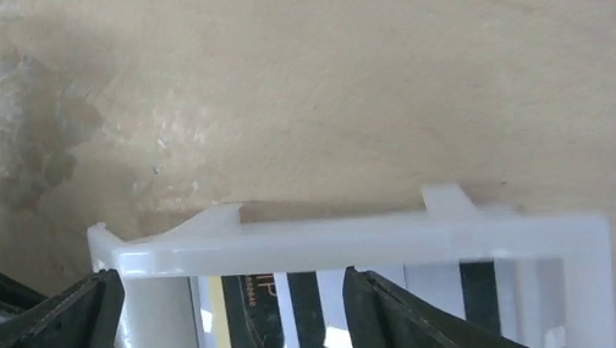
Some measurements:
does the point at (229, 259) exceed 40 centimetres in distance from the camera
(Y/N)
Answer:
N
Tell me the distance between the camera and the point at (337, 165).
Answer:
23.1 centimetres
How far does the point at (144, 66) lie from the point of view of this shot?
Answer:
23.7 centimetres
